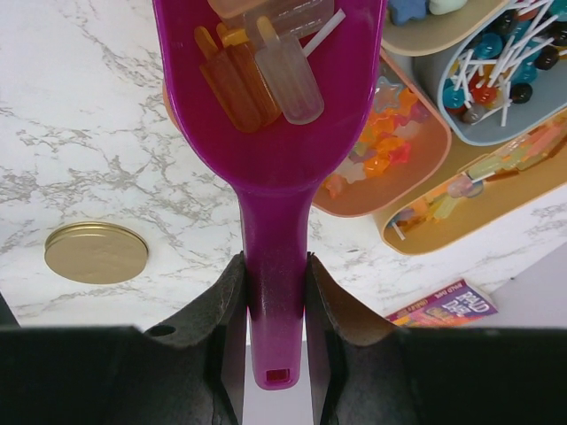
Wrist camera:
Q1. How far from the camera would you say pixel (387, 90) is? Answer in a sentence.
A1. Its depth is about 21.2 cm.

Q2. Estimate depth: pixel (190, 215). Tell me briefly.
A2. About 30.5 cm.

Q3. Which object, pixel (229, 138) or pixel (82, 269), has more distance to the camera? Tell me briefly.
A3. Pixel (82, 269), I'd say.

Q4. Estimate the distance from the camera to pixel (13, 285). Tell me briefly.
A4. Approximately 33.5 cm.

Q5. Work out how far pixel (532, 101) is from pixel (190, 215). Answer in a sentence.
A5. I'd say 27.5 cm.

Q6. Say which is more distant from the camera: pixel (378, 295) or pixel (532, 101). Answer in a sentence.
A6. Pixel (378, 295), it's more distant.

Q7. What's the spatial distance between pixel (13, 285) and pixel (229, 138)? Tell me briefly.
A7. Straight line: 35.4 cm.

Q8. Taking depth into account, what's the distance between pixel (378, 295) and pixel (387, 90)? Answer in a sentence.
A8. I'd say 37.4 cm.

